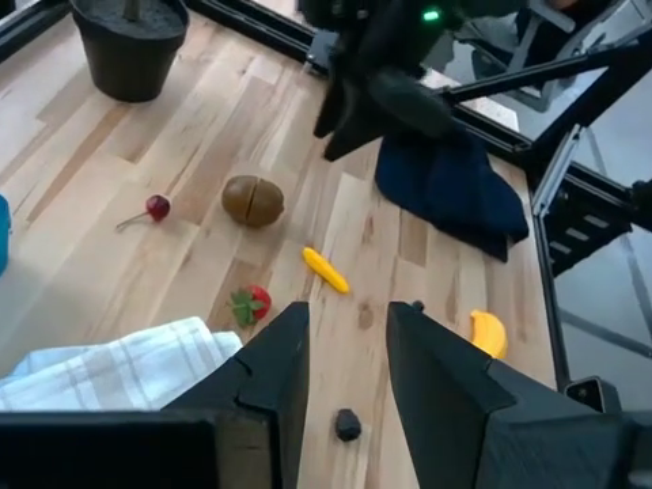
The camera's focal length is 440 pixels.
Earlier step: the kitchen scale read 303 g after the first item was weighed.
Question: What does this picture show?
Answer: A robot gripper is above a wooden table scattered with toy-like fruit, cloths and a dark pot, with another dark robotic arm at the top.

Question: From the camera's viewpoint, is the kiwi at (253, 200) closer in than pixel (495, 298)?
Answer: yes

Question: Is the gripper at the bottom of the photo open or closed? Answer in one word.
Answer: Open

Question: How far are the kiwi at (253, 200) and pixel (65, 359) from each other? Reply in plain English.
Answer: I'd say 222 mm.

Question: Find the difference in distance from the camera, pixel (611, 46) versus pixel (442, 120). Reply in plain English.
Answer: 314 mm behind.

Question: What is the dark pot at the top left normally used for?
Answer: Holding a plant

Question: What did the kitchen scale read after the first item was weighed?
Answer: 303 g

